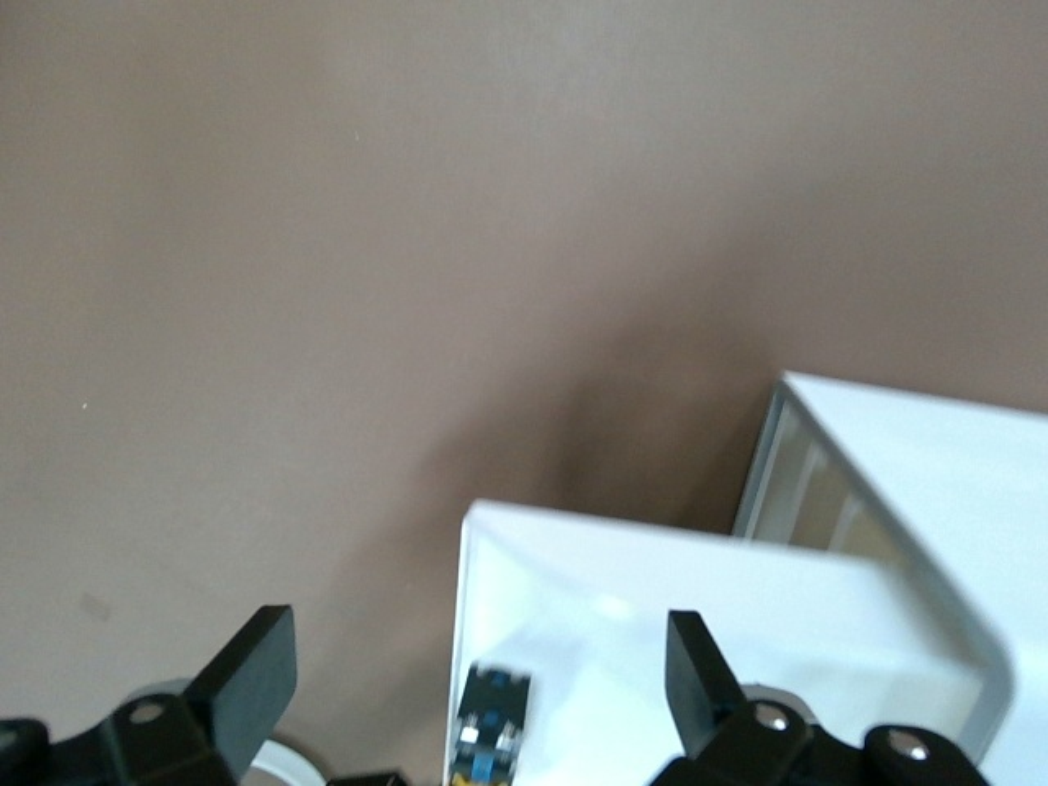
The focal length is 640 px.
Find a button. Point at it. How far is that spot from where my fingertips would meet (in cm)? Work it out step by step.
Where the fingertips would meet: at (486, 626), depth ≈ 16.4 cm
Button: at (492, 737), depth ≈ 27.8 cm
Ahead = object depth - fingertip depth = 27.8 - 16.4 = 11.4 cm
Right of the fingertips ≈ -0.5 cm
Down from the fingertips ≈ 9.1 cm
Straight-line distance = √(ahead² + right² + down²) = √(11.4² + (-0.5)² + 9.1²) = 14.6 cm
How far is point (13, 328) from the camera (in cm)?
49.3
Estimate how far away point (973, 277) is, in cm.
40.8
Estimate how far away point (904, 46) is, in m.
0.37
